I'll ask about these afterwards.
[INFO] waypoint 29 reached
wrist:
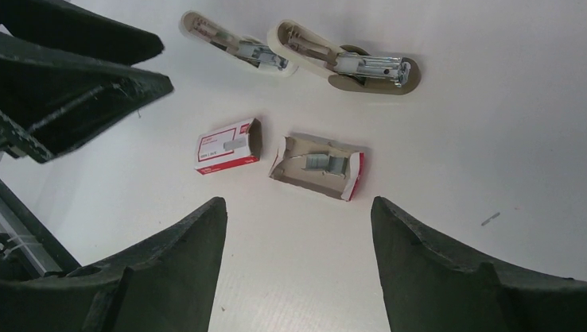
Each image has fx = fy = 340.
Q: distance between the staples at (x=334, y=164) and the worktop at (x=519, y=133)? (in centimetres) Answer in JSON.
{"answer_cm": 12.4}
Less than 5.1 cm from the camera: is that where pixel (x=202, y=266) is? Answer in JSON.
{"answer": false}
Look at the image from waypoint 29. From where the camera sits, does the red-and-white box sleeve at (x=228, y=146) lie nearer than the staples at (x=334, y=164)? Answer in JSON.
{"answer": false}
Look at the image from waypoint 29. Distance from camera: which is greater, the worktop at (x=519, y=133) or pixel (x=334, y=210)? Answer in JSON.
{"answer": "pixel (x=334, y=210)"}
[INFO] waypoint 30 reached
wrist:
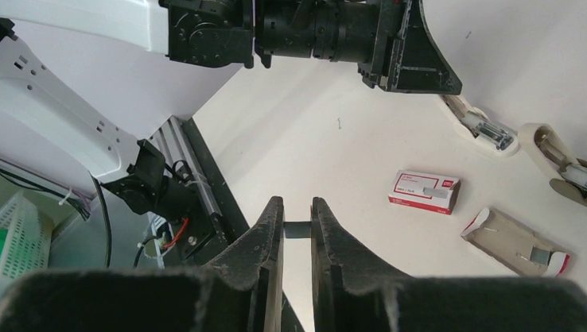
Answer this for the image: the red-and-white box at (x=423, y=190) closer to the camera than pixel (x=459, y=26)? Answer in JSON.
{"answer": true}
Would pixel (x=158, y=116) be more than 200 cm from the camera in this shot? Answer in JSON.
{"answer": false}
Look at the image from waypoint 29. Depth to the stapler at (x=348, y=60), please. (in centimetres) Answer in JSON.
{"answer_cm": 25.6}
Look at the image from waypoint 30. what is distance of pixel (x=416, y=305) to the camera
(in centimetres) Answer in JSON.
{"answer_cm": 3.2}
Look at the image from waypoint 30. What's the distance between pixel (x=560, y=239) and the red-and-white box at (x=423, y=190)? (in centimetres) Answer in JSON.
{"answer_cm": 12.2}
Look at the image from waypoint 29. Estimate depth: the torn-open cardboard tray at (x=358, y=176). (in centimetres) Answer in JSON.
{"answer_cm": 24.3}
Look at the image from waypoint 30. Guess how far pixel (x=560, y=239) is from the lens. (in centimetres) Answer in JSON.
{"answer_cm": 28.2}
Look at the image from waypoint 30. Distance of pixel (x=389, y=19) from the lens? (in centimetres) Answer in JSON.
{"answer_cm": 29.9}
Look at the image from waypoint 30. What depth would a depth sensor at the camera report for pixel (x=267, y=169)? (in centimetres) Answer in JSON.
{"answer_cm": 53.9}
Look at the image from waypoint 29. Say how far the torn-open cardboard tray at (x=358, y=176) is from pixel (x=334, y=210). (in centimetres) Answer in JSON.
{"answer_cm": 3.3}
